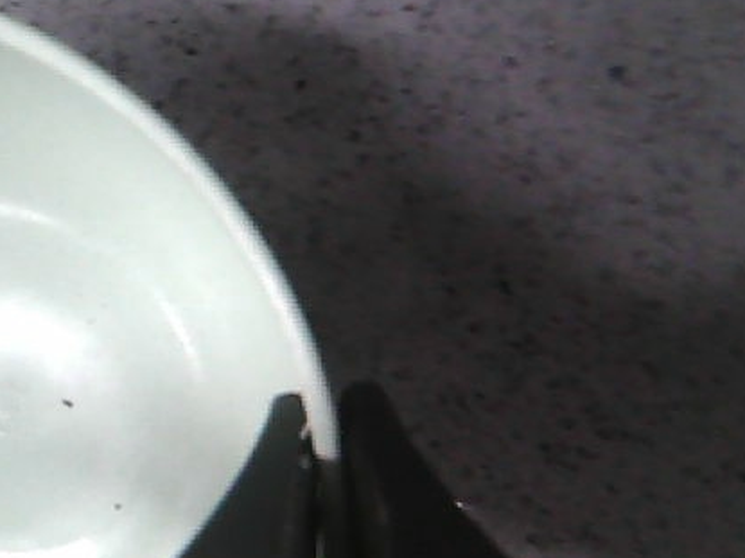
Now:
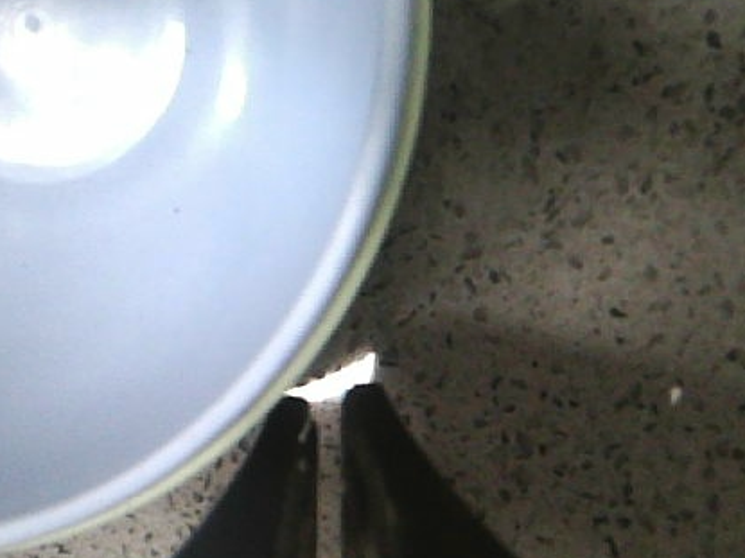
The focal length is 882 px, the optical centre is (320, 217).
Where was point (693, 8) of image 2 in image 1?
[484, 263]
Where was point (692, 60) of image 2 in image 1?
[484, 304]
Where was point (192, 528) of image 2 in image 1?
on the gripper
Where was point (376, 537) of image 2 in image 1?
on the gripper
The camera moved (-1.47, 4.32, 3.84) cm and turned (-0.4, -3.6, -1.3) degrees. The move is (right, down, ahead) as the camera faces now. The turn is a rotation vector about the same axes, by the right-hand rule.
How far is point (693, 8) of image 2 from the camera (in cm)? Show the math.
Same point in image 1: (484, 263)
Lens distortion: small
Corrected for the turn = (484, 263) rotated by (0.4, 3.6, 1.3) degrees = (541, 262)
Parallax in y = 262 - 8 = 254 px
Pixels from centre = 262 - 217 = 45 px
Depth = (focal length * move down - pixels from centre * move ahead) / parallax = (882 * 4.32 - 45 * 3.84) / 254 = (3810.24 - 172.8) / 254 = 3637.44 / 254 = 14.3 cm
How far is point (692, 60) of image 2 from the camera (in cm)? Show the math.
Same point in image 1: (484, 304)
Lens distortion: small
Corrected for the turn = (484, 304) rotated by (0.4, 3.6, 1.3) degrees = (540, 303)
Parallax in y = 303 - 60 = 243 px
Pixels from centre = 303 - 217 = 86 px
Depth = (focal length * move down - pixels from centre * move ahead) / parallax = (882 * 4.32 - 86 * 3.84) / 243 = (3810.24 - 330.24) / 243 = 3480 / 243 = 14.3 cm
